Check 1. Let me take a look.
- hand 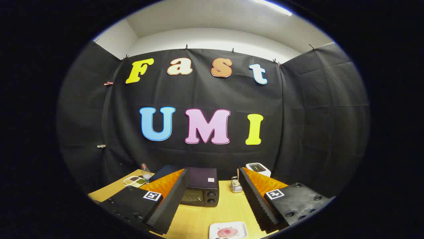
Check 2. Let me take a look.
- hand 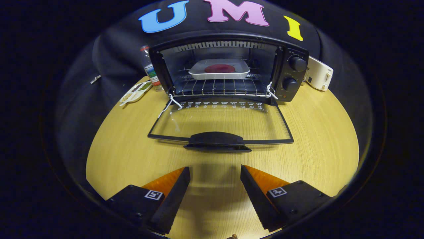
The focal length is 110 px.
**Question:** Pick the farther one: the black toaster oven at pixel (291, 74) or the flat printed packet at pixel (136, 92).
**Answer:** The flat printed packet.

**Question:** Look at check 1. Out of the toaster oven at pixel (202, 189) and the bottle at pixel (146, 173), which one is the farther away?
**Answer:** The bottle.

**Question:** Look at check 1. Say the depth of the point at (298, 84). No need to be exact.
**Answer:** 0.85m.

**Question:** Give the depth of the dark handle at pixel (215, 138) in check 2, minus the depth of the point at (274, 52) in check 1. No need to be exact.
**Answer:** -0.92m.

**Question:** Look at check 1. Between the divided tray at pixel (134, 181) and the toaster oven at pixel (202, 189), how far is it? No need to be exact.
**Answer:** 0.61m.

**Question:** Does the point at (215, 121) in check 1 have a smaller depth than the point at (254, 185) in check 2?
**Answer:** No.

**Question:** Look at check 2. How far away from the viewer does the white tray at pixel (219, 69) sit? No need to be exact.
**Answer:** 0.24m.

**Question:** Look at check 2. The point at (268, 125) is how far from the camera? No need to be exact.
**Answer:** 0.22m.

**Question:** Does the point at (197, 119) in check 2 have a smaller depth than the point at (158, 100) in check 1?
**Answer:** Yes.

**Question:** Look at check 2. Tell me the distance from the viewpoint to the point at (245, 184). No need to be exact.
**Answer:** 0.11m.

